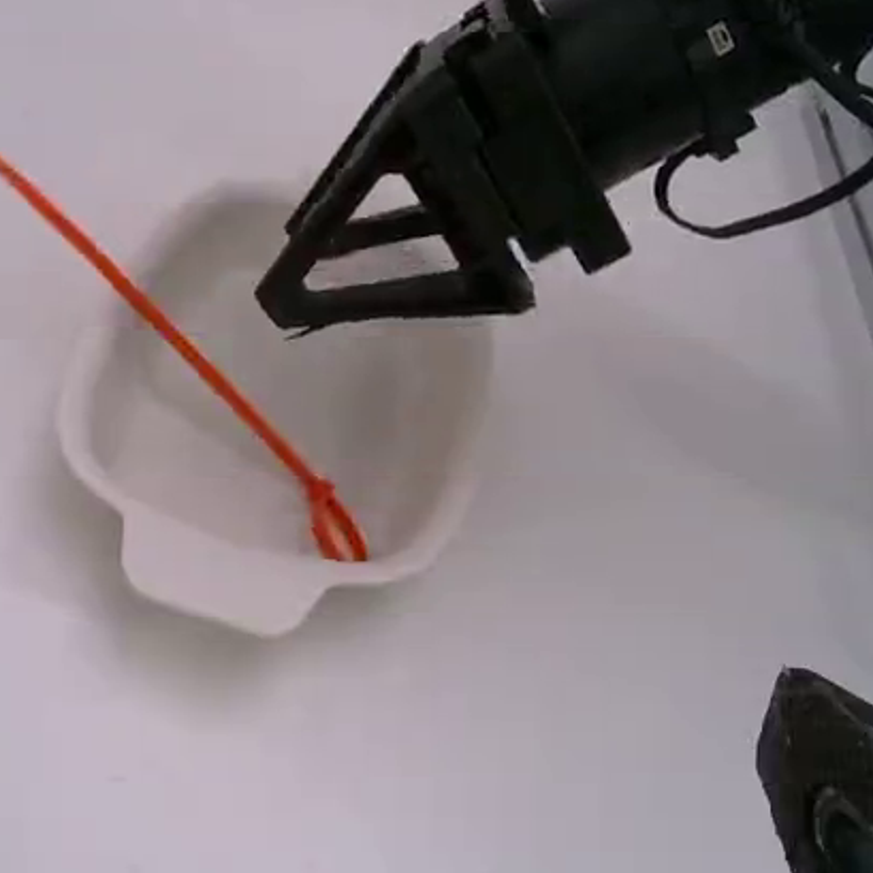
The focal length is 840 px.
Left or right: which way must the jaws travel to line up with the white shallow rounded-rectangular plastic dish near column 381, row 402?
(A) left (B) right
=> (B) right
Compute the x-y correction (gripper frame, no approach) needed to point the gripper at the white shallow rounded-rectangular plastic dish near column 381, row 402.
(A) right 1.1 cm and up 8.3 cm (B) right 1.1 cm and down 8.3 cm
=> (B) right 1.1 cm and down 8.3 cm
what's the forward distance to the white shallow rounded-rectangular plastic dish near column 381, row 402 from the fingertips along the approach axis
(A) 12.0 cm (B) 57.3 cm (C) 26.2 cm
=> (C) 26.2 cm
